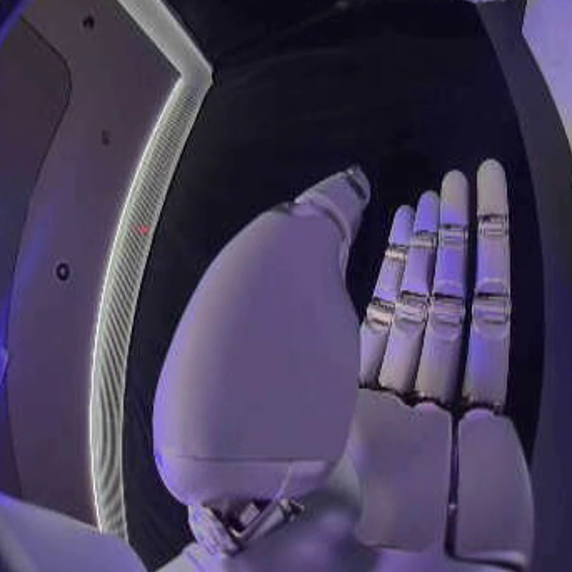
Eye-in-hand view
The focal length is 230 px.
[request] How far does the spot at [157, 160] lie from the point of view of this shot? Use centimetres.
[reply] around 132.7 centimetres
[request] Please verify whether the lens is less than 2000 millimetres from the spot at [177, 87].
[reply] yes
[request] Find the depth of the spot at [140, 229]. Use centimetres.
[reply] around 133.7 centimetres
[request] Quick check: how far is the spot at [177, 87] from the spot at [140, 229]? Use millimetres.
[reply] around 815 millimetres
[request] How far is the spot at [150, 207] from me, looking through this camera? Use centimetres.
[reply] around 136.2 centimetres
